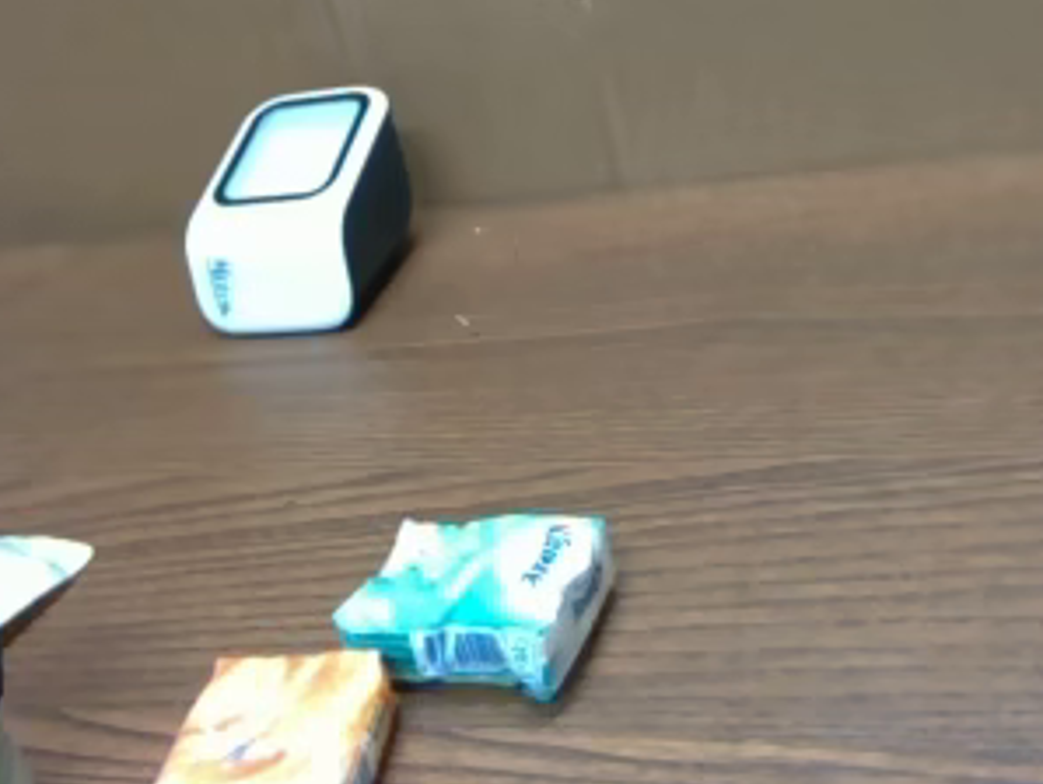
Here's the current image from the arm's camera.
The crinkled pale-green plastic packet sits 326 millimeters from the camera.
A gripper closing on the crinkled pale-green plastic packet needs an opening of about 69 millimeters.
